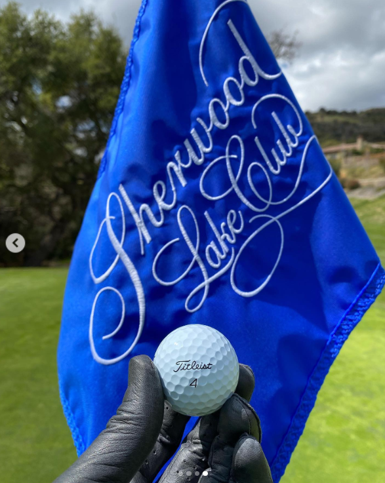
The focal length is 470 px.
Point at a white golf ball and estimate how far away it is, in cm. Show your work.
Position in the image: (197, 369)
Edge pixels: (188, 325), (205, 414)
Span in the image = sqrt((205 - 188)^2 + (414 - 325)^2) = 91 px
True span: about 4.3 cm
Distance = focal length * true span / span in the image = 470 * 4.3 / 91 = 22.2 cm
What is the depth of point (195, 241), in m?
0.298
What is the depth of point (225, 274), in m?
0.299
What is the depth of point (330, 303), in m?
0.300
